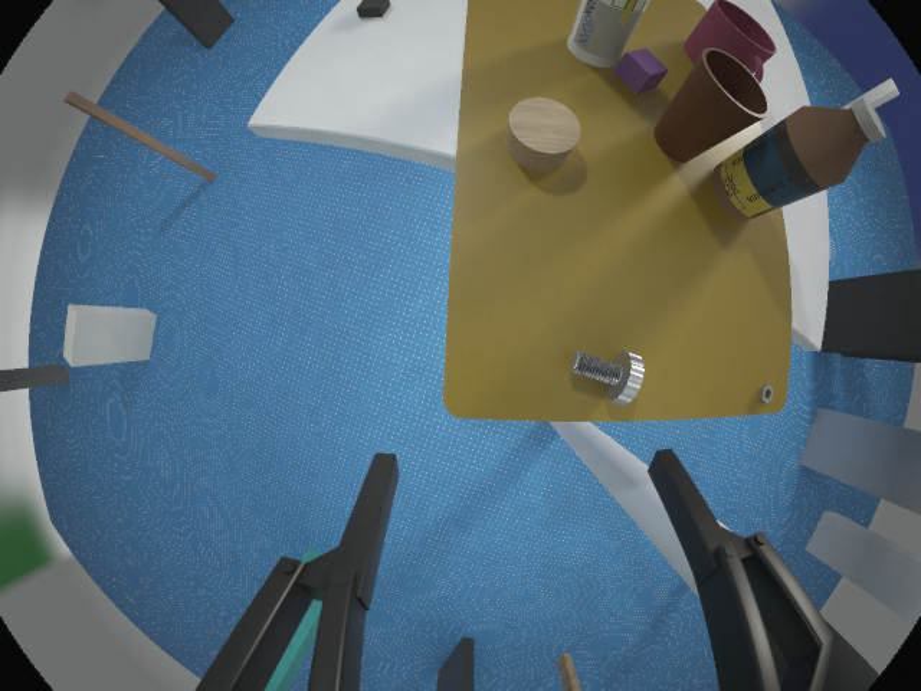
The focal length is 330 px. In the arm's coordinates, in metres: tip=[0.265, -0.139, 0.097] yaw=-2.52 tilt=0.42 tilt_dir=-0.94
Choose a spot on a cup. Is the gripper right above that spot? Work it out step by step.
Cup: pixel (710, 107)
Spot straight below the gripper: (501, 398)
Offset right in the picture ≈ 0.146 m
Offset up in the picture ≈ 0.215 m
Picture right, in the arm's axes = (cos(yaw), sin(yaw)) = (cos(-2.52), sin(-2.52)) = (-0.813, -0.582)
Picture up, in the arm's axes = (-sin(yaw), cos(yaw)) = (0.582, -0.813)
Move = offset right * picture right + offset up * picture up = 0.146 * (-0.813, -0.582) + 0.215 * (0.582, -0.813) = (0.006, -0.260) m
Target = tip + move = (0.265, -0.139) + (0.006, -0.260) = (0.271, -0.399) m
Length of the move = sqrt(0.006^2 + (-0.260)^2) = 0.260 m
Lined up (within 0.02 m)? 0.260 >= 0.02, so no
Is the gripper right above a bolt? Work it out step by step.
Bolt: pixel (612, 373)
Spot straight below the gripper: (501, 398)
Offset right in the picture ≈ 0.074 m
Offset up in the picture ≈ 0.023 m
Picture right, in the arm's axes = (cos(yaw), sin(yaw)) = (cos(-2.52), sin(-2.52)) = (-0.813, -0.582)
Picture up, in the arm's axes = (-sin(yaw), cos(yaw)) = (0.582, -0.813)
Move = offset right * picture right + offset up * picture up = 0.074 * (-0.813, -0.582) + 0.023 * (0.582, -0.813) = (-0.047, -0.062) m
Target = tip + move = (0.265, -0.139) + (-0.047, -0.062) = (0.218, -0.201) m
Length of the move = sqrt((-0.047)^2 + (-0.062)^2) = 0.078 m
Lined up (within 0.02 m)? 0.078 >= 0.02, so no
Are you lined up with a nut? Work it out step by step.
Nut: pixel (764, 393)
Spot straight below the gripper: (501, 398)
Offset right in the picture ≈ 0.266 m
Offset up in the picture ≈ -0.001 m
Picture right, in the arm's axes = (cos(yaw), sin(yaw)) = (cos(-2.52), sin(-2.52)) = (-0.813, -0.582)
Picture up, in the arm's axes = (-sin(yaw), cos(yaw)) = (0.582, -0.813)
Move = offset right * picture right + offset up * picture up = 0.266 * (-0.813, -0.582) + (-0.001) * (0.582, -0.813) = (-0.217, -0.154) m
Target = tip + move = (0.265, -0.139) + (-0.217, -0.154) = (0.048, -0.293) m
Length of the move = sqrt((-0.217)^2 + (-0.154)^2) = 0.266 m
Lined up (within 0.02 m)? 0.266 >= 0.02, so no
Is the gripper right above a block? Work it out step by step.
Block: pixel (641, 71)
Spot straight below the gripper: (501, 398)
Offset right in the picture ≈ 0.130 m
Offset up in the picture ≈ 0.295 m
Picture right, in the arm's axes = (cos(yaw), sin(yaw)) = (cos(-2.52), sin(-2.52)) = (-0.813, -0.582)
Picture up, in the arm's axes = (-sin(yaw), cos(yaw)) = (0.582, -0.813)
Move = offset right * picture right + offset up * picture up = 0.130 * (-0.813, -0.582) + 0.295 * (0.582, -0.813) = (0.066, -0.315) m
Target = tip + move = (0.265, -0.139) + (0.066, -0.315) = (0.331, -0.454) m
Length of the move = sqrt(0.066^2 + (-0.315)^2) = 0.322 m
Lined up (within 0.02 m)? 0.322 >= 0.02, so no
